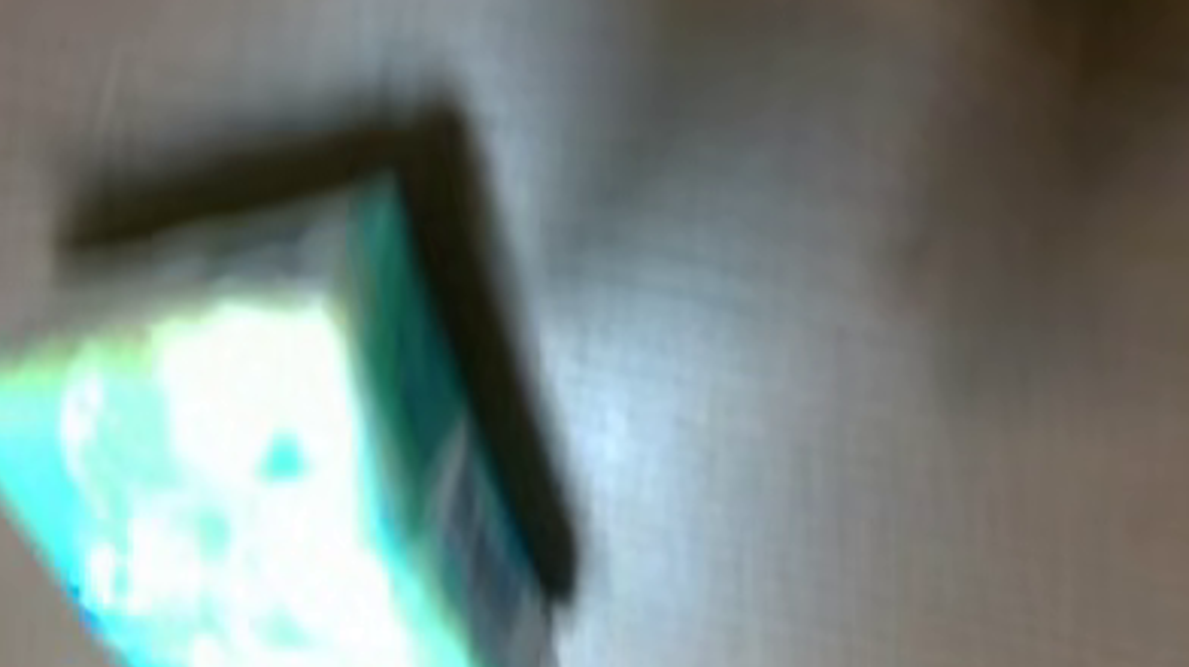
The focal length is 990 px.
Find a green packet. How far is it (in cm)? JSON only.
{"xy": [219, 438], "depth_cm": 10.1}
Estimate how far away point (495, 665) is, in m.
0.124
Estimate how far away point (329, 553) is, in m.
0.107
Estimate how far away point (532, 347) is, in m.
0.119
